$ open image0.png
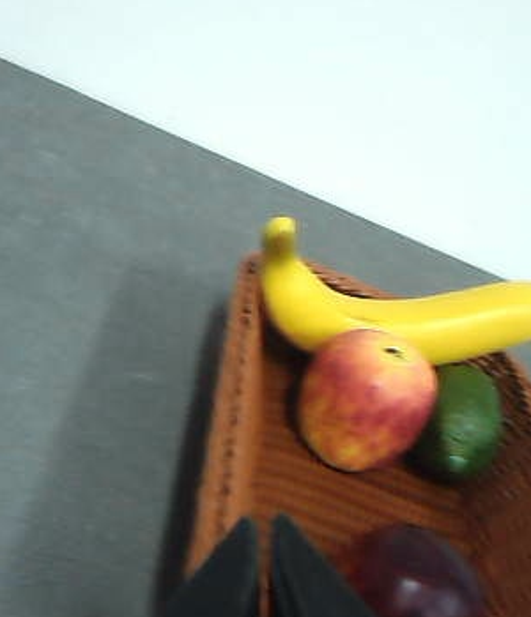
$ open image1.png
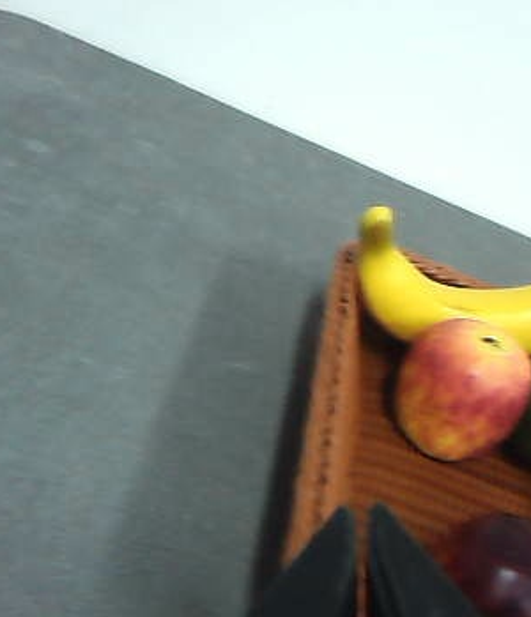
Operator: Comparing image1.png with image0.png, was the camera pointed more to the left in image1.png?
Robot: yes
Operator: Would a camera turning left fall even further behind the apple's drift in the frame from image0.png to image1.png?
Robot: yes
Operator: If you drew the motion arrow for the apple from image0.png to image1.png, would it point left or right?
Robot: right
